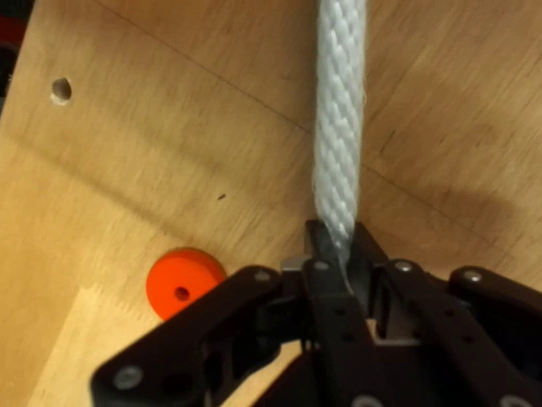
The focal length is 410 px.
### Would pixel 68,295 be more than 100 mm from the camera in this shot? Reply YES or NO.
YES

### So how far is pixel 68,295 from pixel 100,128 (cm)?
9.3 cm

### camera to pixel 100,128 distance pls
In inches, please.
7.3 in

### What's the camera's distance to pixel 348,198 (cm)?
15.6 cm

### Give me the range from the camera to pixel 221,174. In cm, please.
18.2 cm

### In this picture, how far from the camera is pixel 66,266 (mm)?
211 mm

